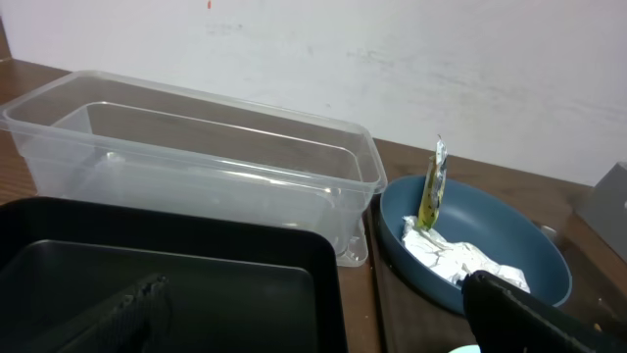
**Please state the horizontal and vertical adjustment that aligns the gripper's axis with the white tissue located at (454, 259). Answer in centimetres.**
Right by 14.1 centimeters / down by 14.4 centimeters.

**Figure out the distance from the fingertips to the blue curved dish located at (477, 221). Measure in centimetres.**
~38.0 centimeters.

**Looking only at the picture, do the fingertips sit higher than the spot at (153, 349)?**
Yes.

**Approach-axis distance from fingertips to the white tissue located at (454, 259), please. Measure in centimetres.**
~18.2 centimeters.

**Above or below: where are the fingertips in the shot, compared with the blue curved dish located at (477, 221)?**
Below.

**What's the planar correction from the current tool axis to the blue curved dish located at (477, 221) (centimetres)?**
Right by 21.0 centimeters / down by 15.9 centimeters.

